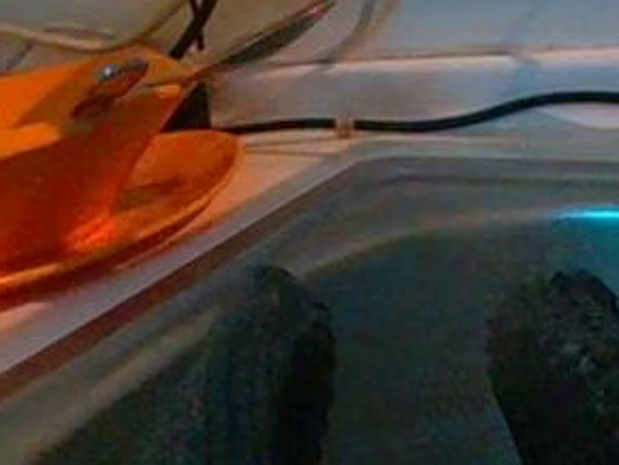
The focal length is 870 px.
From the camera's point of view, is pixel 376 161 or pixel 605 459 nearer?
pixel 605 459

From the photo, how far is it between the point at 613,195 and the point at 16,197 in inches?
8.65

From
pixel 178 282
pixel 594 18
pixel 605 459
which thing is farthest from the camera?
pixel 594 18

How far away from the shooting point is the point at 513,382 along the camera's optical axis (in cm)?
9.5

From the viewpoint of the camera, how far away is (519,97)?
417mm

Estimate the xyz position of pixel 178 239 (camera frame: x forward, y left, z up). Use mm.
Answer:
(352, 53, -3)

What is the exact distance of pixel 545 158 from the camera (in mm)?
376

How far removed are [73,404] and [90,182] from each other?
107 mm

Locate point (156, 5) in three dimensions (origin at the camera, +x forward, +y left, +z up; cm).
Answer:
(51.5, 9.0, 13.4)

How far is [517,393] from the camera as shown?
3.66 inches

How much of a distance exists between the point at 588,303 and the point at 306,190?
0.305 metres

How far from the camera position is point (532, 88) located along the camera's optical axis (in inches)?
16.23

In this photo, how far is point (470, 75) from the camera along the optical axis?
430 millimetres

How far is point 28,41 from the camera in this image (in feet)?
1.904

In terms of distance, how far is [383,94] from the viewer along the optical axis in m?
0.456

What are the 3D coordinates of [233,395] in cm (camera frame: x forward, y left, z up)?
(7.5, 0.7, -1.4)

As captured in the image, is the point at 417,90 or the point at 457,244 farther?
the point at 417,90

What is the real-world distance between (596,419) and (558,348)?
0.012 m

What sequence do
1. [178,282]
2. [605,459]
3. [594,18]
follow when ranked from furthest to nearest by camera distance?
[594,18] → [178,282] → [605,459]

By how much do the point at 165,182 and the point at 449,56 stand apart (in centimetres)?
16.0

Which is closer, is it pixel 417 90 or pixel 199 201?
pixel 199 201

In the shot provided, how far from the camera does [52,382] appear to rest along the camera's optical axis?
0.253 m

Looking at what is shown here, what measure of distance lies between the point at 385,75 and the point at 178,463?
0.402 metres
